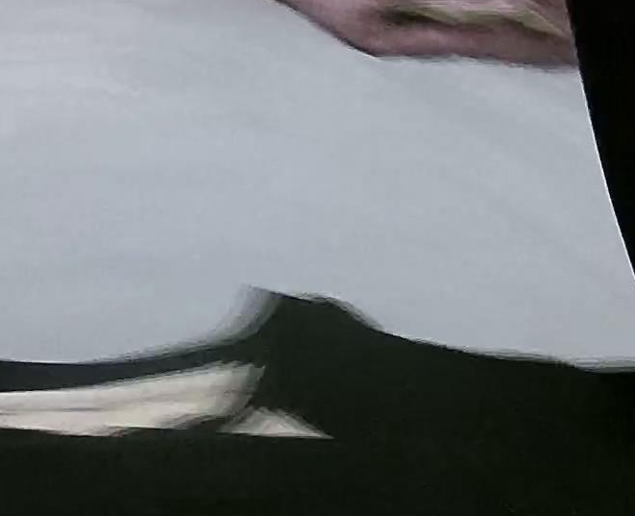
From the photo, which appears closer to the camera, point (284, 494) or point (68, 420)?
point (284, 494)

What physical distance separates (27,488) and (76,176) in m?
0.273

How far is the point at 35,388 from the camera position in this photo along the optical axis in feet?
0.840

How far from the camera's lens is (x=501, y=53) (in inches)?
33.14

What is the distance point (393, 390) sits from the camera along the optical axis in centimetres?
26.7

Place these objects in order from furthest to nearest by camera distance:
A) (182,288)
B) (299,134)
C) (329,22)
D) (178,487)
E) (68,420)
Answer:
(329,22), (299,134), (182,288), (68,420), (178,487)

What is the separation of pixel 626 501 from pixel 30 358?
0.797ft

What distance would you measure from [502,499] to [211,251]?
0.676ft

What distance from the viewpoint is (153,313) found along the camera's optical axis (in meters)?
0.319

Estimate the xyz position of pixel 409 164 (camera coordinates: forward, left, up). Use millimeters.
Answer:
(509, -66, 67)

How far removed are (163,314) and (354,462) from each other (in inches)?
5.00

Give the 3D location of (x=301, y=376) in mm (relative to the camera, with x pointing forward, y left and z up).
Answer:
(268, 6, -44)

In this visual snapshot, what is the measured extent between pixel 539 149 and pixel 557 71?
32.7 centimetres

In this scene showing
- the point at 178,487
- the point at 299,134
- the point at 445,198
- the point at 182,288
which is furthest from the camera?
the point at 299,134

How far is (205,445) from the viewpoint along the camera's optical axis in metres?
0.233

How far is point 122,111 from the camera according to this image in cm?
55.0

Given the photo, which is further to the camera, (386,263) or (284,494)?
(386,263)

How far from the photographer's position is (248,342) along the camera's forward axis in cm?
28.4

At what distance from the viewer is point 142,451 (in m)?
0.227

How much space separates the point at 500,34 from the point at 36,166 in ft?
1.981

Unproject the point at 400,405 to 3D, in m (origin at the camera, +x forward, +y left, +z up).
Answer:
(0.261, -0.031, -0.054)

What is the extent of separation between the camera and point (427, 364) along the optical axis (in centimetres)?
28.4
